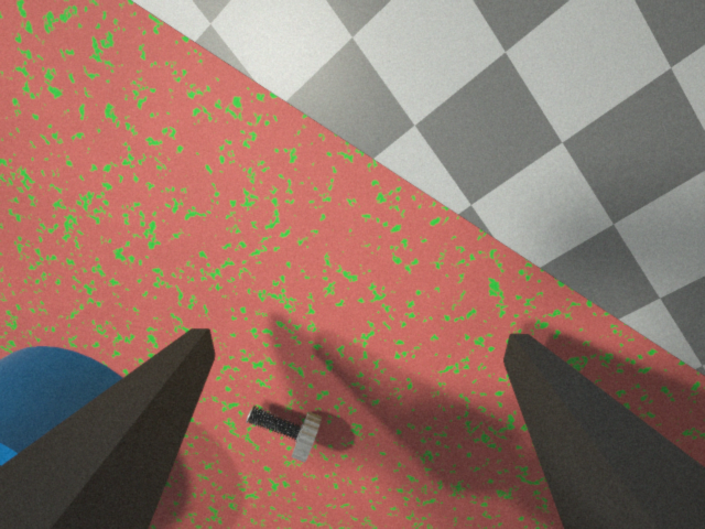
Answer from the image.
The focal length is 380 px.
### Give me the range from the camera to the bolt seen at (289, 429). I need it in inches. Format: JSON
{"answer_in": 6.3}

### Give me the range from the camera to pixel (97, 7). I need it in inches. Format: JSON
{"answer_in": 4.9}

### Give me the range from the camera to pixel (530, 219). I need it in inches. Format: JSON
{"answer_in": 5.1}

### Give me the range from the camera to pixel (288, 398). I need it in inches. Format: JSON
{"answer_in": 6.7}

